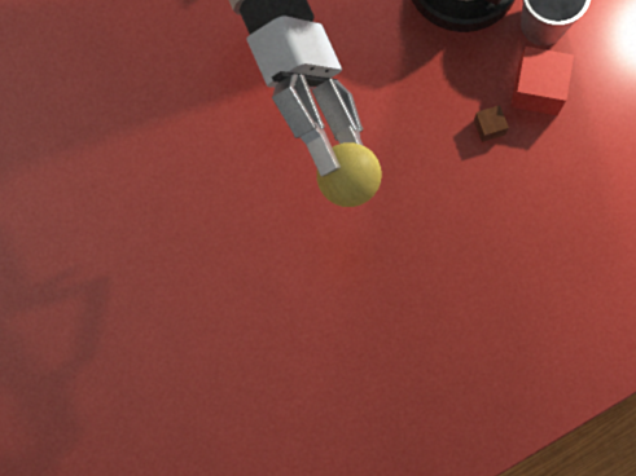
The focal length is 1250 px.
Depth of the spot at pixel [552, 176] from the viewer, in feet? -> 4.9 ft.
Would the ball @ [351, 176] be farther from the viewpoint than the cup @ [552, 1]? Answer yes or no. -> No.
Is the gap between the camera and the spot at pixel [150, 327] smaller than 3.2 ft? Answer yes or no. -> No.
The spot at pixel [486, 9] vs the spot at pixel [323, 140]: is the first one nearer the camera? Answer yes or no. -> No.
How far is the spot at pixel [323, 140] away from the block @ [491, 123], in feet? -> 1.0 ft.
Estimate depth: the block @ [491, 123]. Use feet. -> 4.9 ft.
What distance is there between the cup @ [552, 1] and the ball @ [351, 176], in feet? -> 1.4 ft.
